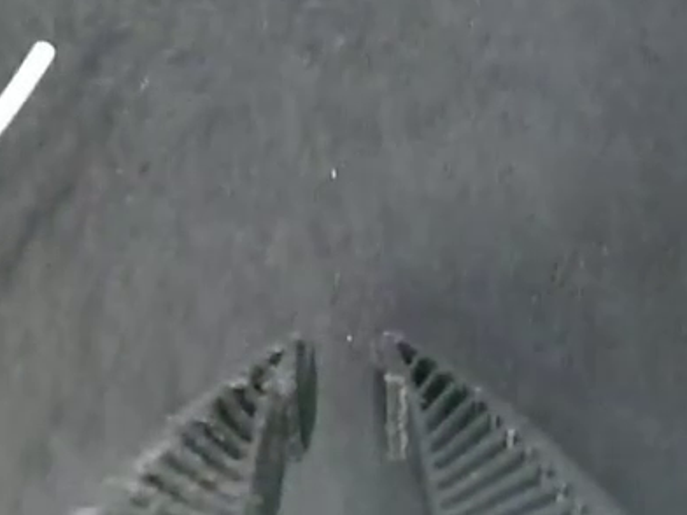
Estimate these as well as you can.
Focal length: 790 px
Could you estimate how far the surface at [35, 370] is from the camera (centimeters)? I'd estimate 14.8 centimeters.
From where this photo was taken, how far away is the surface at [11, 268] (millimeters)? 149 millimeters from the camera.
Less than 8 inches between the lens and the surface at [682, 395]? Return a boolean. True
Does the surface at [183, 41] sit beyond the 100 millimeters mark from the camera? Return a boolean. True
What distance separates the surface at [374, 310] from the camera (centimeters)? I'd say 15.2 centimeters.
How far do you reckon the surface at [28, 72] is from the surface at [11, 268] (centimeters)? About 3.6 centimeters.
